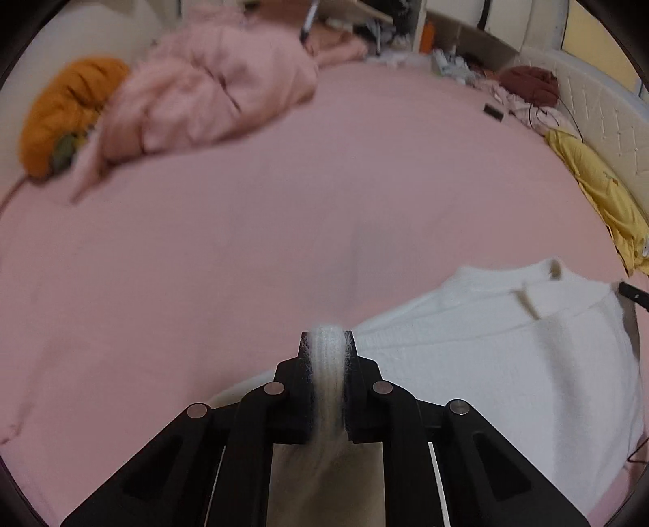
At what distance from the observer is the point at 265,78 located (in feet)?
0.85

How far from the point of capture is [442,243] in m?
0.20

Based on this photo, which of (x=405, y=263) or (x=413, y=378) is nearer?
(x=413, y=378)

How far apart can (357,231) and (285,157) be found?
0.430 ft

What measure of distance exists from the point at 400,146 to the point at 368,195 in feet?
0.44

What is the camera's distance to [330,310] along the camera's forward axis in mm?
162

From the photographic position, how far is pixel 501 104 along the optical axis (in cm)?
69.8

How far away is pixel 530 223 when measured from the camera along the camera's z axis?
23.9cm

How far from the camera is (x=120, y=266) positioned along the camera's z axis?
0.534 feet

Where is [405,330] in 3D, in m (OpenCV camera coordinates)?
(0.050, 0.033, 0.145)

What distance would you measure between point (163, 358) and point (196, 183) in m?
0.18

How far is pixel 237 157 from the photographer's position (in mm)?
254

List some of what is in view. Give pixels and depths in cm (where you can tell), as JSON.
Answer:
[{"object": "crumpled pink quilt", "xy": [210, 94], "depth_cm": 24.8}, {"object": "yellow cloth", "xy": [601, 191]}, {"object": "pink bed sheet", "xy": [243, 242], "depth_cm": 18.7}, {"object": "pale headboard", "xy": [601, 109]}, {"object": "white knitted sweater", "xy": [506, 343], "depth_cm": 14.4}]

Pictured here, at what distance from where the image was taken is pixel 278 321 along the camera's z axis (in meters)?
0.15

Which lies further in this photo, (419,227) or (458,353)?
(419,227)

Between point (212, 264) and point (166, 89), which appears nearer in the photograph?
point (212, 264)

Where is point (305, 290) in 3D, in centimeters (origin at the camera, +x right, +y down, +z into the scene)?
(-1.2, 1.0, 16.8)

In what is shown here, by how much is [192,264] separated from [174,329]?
0.175 ft
